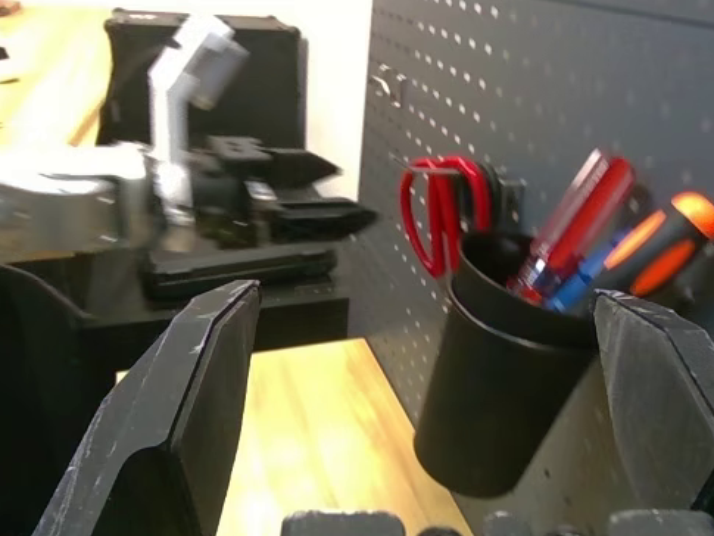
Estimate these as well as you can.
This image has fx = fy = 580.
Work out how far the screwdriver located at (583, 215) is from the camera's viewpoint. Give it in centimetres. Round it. I'd say 27 cm.
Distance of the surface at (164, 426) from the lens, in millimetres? Around 81 mm.
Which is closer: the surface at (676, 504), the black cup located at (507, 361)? The surface at (676, 504) is nearer.
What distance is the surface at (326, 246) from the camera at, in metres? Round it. I'd say 1.06 m.
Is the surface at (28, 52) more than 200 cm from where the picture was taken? No
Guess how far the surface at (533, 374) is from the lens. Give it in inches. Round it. Roughly 10 in.
